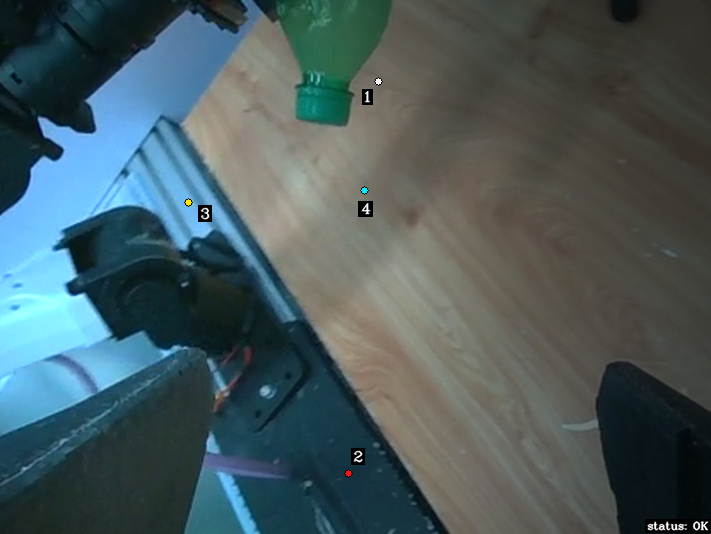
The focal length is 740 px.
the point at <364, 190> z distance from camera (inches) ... 23
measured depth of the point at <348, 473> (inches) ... 20
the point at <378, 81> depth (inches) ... 24
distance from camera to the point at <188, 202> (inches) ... 29
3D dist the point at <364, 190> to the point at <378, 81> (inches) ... 4
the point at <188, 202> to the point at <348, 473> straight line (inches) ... 14
